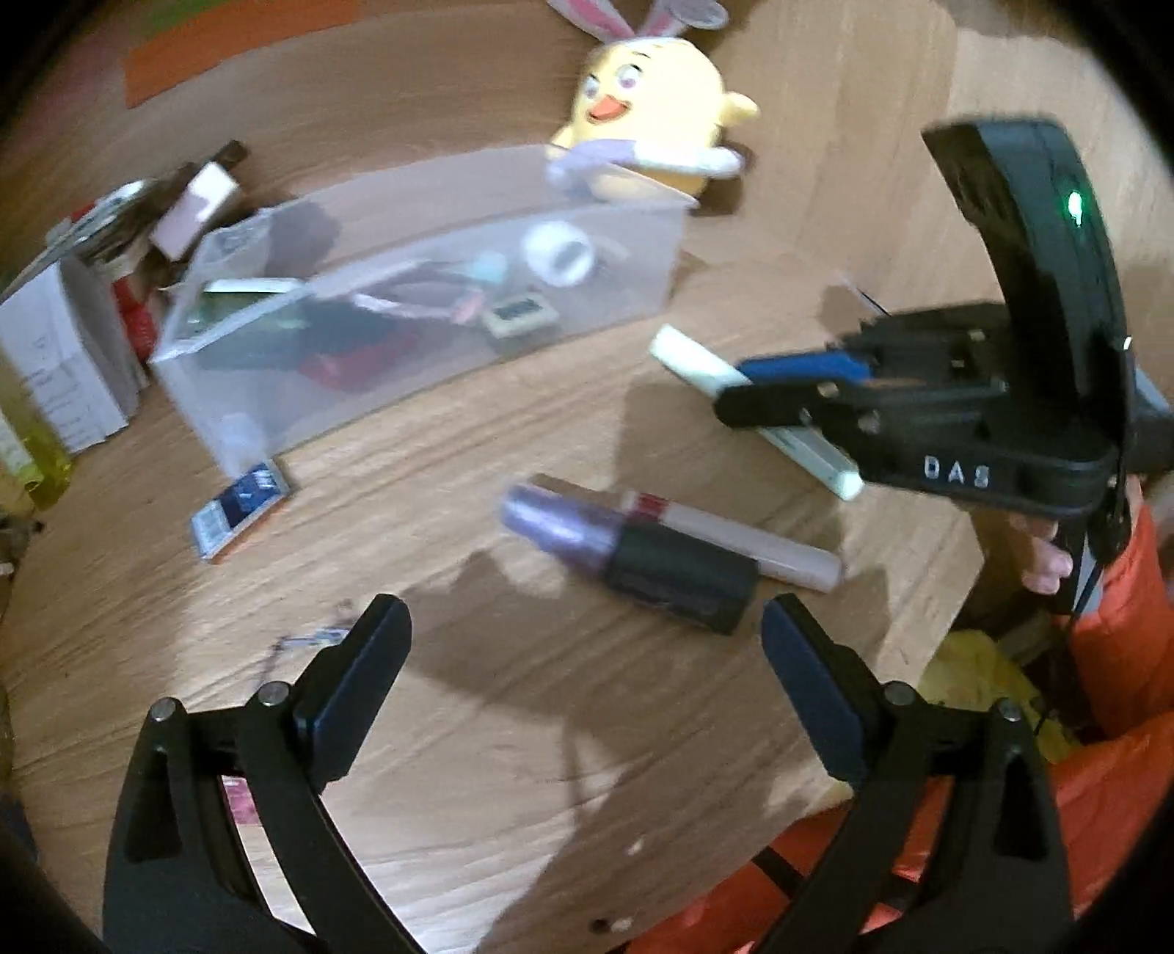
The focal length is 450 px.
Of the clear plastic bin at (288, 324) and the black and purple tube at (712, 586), the clear plastic bin is taller.
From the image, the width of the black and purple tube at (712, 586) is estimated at 0.9 inches.
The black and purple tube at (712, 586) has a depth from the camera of 5.0 inches.
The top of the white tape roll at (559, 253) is 2.7 inches above the table.
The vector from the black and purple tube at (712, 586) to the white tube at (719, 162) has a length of 13.0 inches.
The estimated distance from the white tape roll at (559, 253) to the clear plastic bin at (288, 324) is 4.7 inches.
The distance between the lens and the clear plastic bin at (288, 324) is 5.3 inches.
